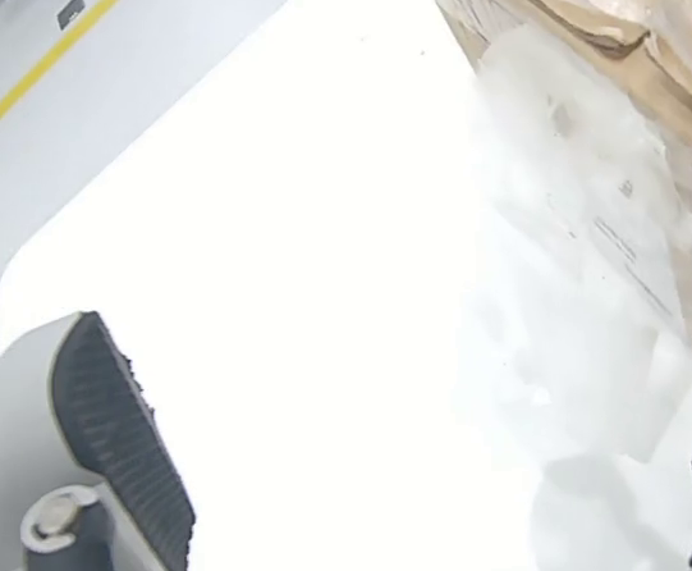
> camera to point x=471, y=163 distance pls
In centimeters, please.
33.8 cm
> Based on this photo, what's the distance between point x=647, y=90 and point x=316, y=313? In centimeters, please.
25.5 cm
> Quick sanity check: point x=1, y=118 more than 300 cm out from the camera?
No
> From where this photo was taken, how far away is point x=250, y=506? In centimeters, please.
32.9 cm
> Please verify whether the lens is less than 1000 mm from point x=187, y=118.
Yes
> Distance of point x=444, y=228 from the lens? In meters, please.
0.331 m
